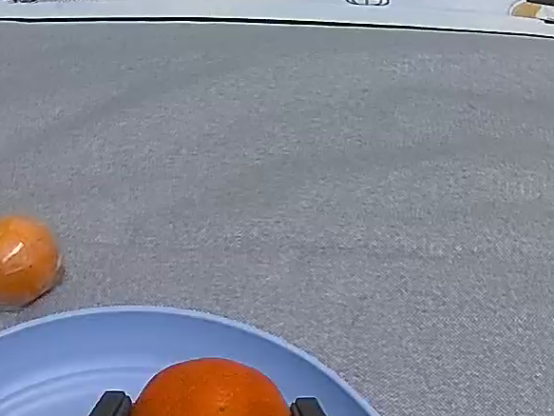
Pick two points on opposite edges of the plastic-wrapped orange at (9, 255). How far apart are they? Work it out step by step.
Physical size ≈ 3.9 cm
Endpoints: (4, 216), (17, 306)
Size in pixels = sqrt((17 - 4)^2 + (306 - 216)^2) = 91 px
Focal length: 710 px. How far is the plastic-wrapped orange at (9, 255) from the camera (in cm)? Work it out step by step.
Distance = focal length * physical size / size in pixels = 710 * 3.9 / 91 = 30.4 cm
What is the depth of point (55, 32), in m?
0.468
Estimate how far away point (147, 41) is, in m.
0.450
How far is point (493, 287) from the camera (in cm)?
29.1
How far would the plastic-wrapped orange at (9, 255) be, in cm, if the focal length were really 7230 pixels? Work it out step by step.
Distance = focal length * physical size / size in pixels = 7230 * 3.9 / 91 = 309.9 cm
